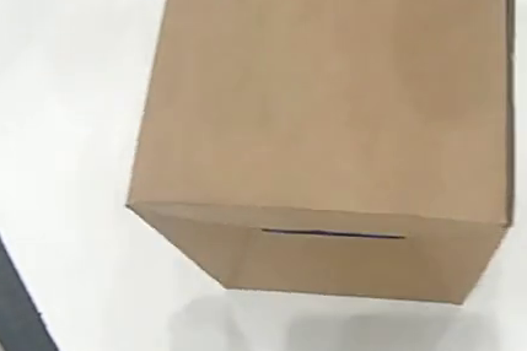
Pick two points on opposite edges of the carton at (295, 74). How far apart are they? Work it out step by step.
True span ~ 8.2 cm
Edge pixels: (151, 72), (512, 79)
Span in pixels = sqrt((512 - 151)**2 + (79 - 72)**2) = 361 px
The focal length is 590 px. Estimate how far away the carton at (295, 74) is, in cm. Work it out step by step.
Distance from the camera = focal length * true span / span in pixels = 590 * 8.2 / 361 = 13.4 cm
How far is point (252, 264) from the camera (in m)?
0.17
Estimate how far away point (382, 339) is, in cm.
19.3
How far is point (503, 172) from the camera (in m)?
0.12
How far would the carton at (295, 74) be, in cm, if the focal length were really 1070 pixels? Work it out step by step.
Distance from the camera = focal length * true span / span in pixels = 1070 * 8.2 / 361 = 24.3 cm
